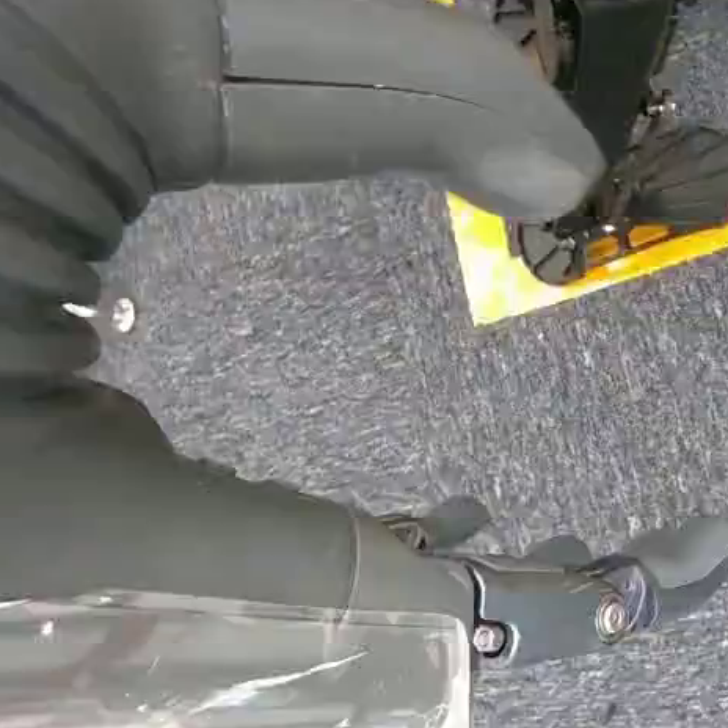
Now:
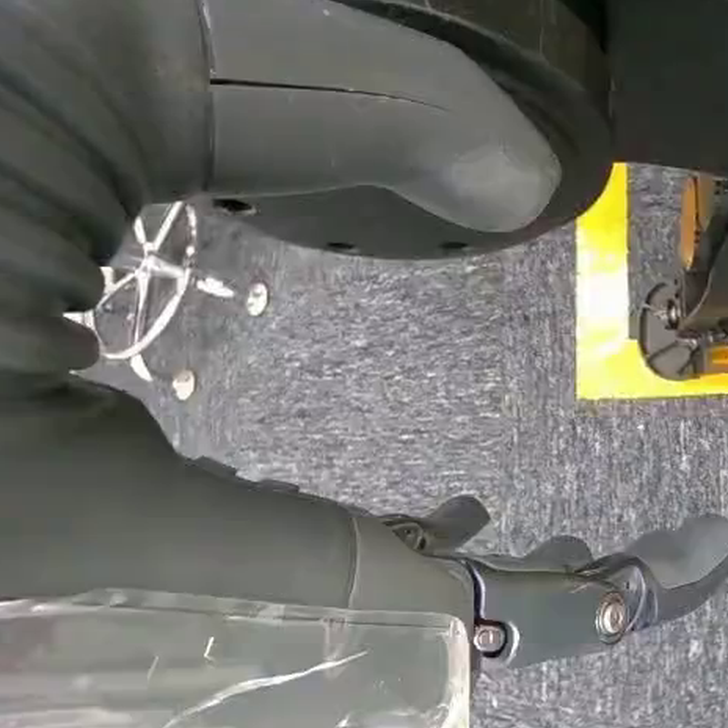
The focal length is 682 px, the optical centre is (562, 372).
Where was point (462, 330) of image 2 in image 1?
[348, 291]
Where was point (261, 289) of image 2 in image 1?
[126, 302]
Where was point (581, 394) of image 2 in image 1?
[477, 321]
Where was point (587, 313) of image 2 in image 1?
[465, 244]
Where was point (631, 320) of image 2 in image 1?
[509, 239]
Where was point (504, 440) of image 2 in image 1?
[413, 385]
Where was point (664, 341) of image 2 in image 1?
[544, 248]
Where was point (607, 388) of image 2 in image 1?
[501, 309]
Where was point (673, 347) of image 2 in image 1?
[554, 252]
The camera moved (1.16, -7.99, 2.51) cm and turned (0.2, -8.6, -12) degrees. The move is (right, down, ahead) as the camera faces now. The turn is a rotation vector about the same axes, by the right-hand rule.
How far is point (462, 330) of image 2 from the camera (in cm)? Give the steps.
In image 1: (348, 291)
Lens distortion: small
With the camera's turn undone = (348, 291) rotated by (-0.2, 8.6, 12) degrees = (476, 265)
Shift in y = 265 - 330 = -65 px
Pixels from centre = 265 - 372 = -107 px
Depth = (focal length * move down - pixels from centre * move ahead) / shift = (682 * (-7.99) - (-107) * 2.51) / (-65) = (-5449.18 - (-268.57)) / (-65) = -5180.61 / (-65) = 79.7 cm
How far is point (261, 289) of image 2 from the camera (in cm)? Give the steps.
In image 1: (126, 302)
Lens distortion: small
With the camera's turn undone = (126, 302) rotated by (-0.2, 8.6, 12) degrees = (279, 237)
Shift in y = 237 - 289 = -52 px
Pixels from centre = 237 - 372 = -135 px
Depth = (focal length * move down - pixels from centre * move ahead) / shift = (682 * (-7.99) - (-135) * 2.51) / (-52) = (-5449.18 - (-338.85)) / (-52) = -5110.33 / (-52) = 98.3 cm
